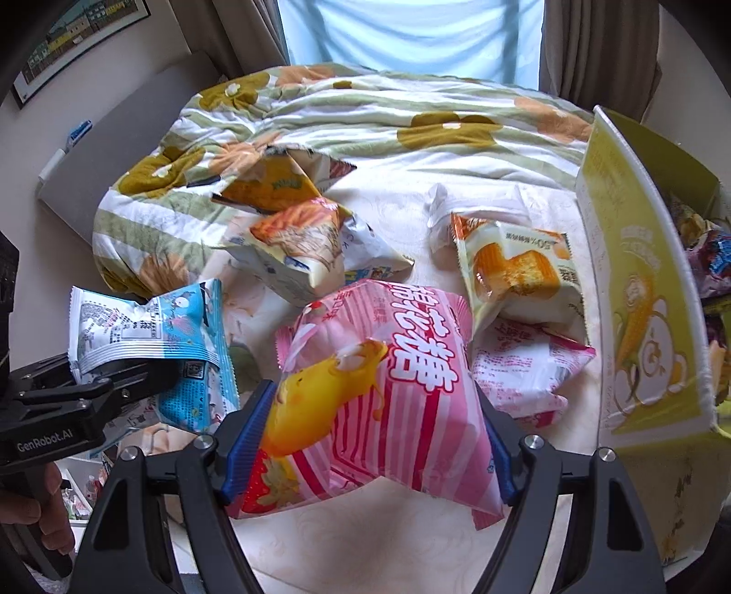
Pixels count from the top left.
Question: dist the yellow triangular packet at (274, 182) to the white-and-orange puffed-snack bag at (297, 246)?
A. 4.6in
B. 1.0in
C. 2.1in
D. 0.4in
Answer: A. 4.6in

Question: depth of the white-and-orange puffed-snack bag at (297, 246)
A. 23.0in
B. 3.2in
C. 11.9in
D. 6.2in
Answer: D. 6.2in

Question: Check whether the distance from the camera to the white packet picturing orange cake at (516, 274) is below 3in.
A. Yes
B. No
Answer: B. No

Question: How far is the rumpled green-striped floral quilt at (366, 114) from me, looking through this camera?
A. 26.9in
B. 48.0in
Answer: A. 26.9in

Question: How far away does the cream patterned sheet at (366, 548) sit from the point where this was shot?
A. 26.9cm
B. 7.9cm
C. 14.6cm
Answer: C. 14.6cm

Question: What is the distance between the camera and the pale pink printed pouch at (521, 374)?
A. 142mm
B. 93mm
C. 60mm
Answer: A. 142mm

